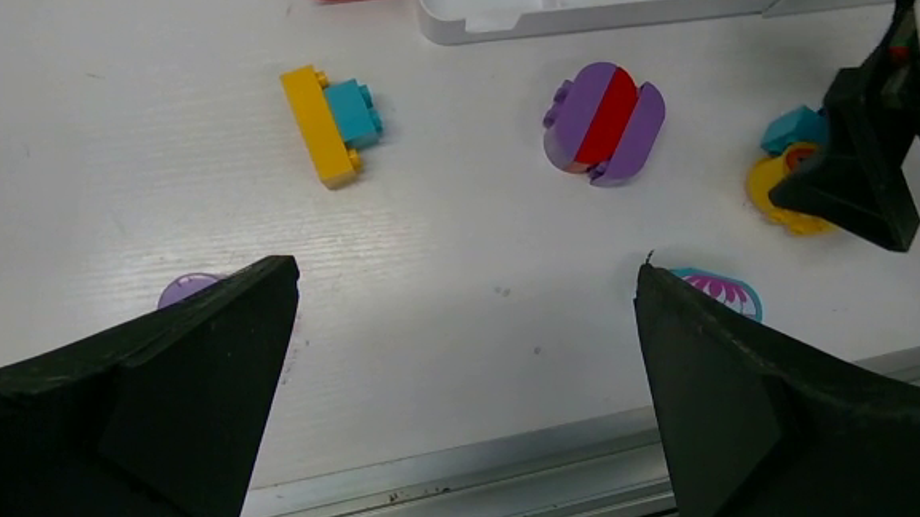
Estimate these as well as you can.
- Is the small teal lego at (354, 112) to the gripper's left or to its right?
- left
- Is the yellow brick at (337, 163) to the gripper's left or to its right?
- left
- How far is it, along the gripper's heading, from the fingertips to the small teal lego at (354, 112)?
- 17.4 cm
